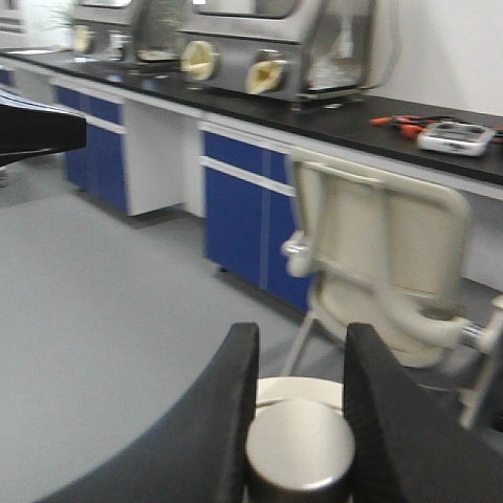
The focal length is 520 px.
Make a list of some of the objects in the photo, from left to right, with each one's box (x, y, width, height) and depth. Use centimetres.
blue cabinet: [56, 86, 72, 126], 277.5 cm
silver metal machine: [181, 0, 194, 102], 181.1 cm
blue cabinet: [202, 130, 108, 180], 192.3 cm
white electronic device: [417, 122, 79, 34], 134.7 cm

